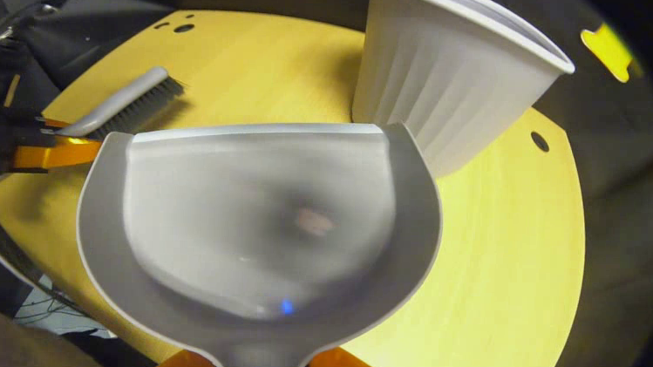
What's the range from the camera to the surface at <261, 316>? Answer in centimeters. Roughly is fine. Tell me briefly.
The camera is 13 centimetres from the surface at <261, 316>.
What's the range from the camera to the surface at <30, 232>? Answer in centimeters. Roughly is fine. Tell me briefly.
The camera is 22 centimetres from the surface at <30, 232>.
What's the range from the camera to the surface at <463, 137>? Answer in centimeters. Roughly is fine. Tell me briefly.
The camera is 26 centimetres from the surface at <463, 137>.
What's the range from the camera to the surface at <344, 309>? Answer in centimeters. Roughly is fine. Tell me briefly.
The camera is 13 centimetres from the surface at <344, 309>.
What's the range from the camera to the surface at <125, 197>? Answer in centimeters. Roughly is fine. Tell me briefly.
The camera is 14 centimetres from the surface at <125, 197>.
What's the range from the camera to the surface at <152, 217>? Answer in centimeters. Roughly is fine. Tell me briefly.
The camera is 14 centimetres from the surface at <152, 217>.
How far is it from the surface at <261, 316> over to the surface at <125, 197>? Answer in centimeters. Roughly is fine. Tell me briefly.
Roughly 12 centimetres in a straight line.
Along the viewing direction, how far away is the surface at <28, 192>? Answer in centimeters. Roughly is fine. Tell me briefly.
25 centimetres, roughly.
